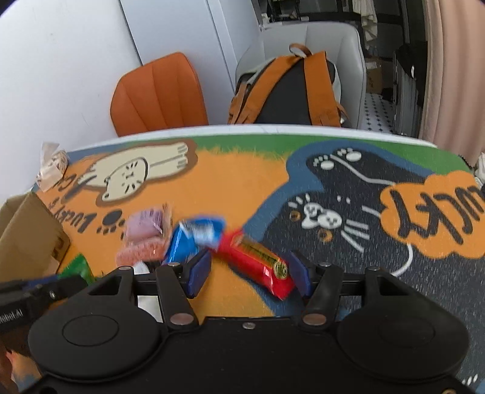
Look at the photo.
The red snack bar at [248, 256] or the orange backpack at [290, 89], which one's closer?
red snack bar
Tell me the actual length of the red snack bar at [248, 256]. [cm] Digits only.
6
